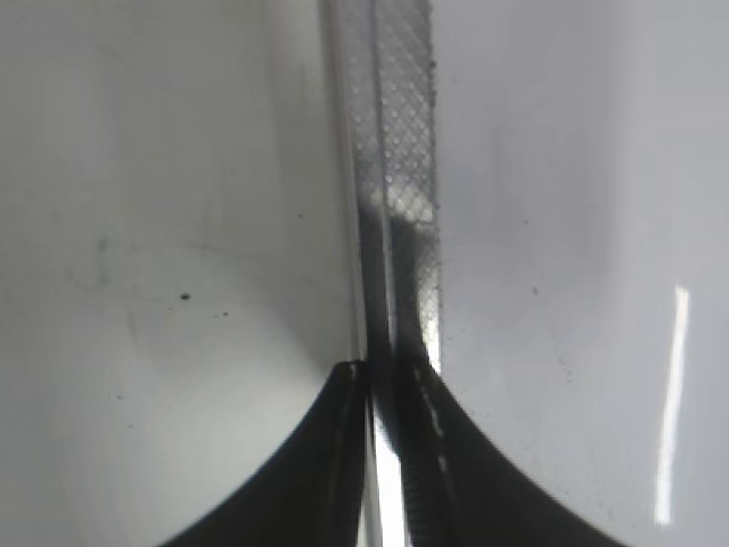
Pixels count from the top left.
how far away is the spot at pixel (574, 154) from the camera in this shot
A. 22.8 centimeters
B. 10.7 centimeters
B. 10.7 centimeters
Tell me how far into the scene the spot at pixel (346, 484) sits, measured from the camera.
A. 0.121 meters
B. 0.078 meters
B. 0.078 meters
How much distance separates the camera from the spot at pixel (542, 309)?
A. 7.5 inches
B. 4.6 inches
B. 4.6 inches
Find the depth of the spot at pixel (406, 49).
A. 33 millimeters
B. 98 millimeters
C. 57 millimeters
B. 98 millimeters
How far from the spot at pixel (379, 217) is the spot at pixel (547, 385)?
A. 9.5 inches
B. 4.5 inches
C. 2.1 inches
C. 2.1 inches
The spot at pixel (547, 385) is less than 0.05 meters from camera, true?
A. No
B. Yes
A. No
